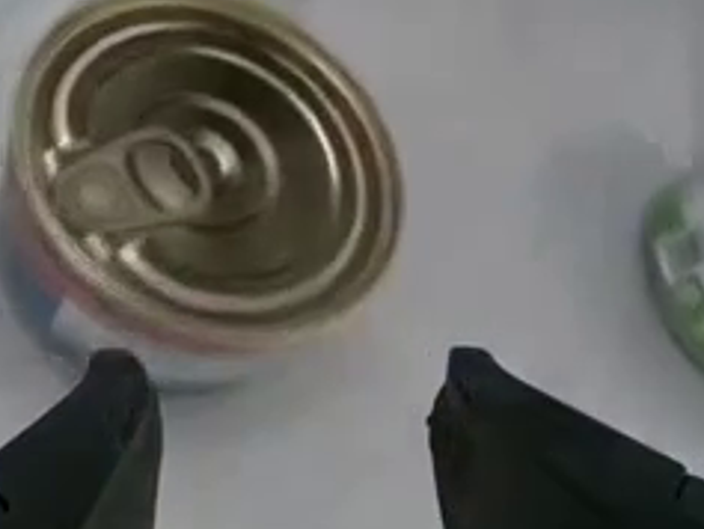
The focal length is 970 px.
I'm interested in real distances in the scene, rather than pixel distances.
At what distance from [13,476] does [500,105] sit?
0.865 feet

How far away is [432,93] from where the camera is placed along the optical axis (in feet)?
0.994

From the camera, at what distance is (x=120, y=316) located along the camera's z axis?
177mm

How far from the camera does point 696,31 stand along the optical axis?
389mm

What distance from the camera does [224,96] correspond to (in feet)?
0.676

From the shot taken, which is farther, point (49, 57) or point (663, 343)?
point (663, 343)

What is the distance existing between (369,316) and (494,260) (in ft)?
0.160

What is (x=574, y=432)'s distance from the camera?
0.285ft

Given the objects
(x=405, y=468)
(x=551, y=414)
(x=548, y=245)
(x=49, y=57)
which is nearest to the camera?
(x=551, y=414)

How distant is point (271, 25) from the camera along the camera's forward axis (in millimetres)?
219

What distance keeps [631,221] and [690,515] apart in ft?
0.843

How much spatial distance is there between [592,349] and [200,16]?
0.487 feet

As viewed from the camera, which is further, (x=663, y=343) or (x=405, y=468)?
(x=663, y=343)

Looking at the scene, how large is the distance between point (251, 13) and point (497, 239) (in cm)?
10.7

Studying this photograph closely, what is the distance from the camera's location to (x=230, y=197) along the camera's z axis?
0.196 m

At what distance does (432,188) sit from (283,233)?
0.096 meters

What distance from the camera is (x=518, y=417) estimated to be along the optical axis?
89 millimetres

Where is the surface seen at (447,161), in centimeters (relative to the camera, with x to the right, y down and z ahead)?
(2.7, -3.1, 29.3)

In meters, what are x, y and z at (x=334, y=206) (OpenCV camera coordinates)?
(-0.005, -0.012, 0.206)

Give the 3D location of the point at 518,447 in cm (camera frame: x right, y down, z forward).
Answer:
(1.3, 1.5, 8.4)

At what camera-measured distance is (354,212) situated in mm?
207

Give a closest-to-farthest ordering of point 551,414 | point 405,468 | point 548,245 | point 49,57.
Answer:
point 551,414 < point 49,57 < point 405,468 < point 548,245
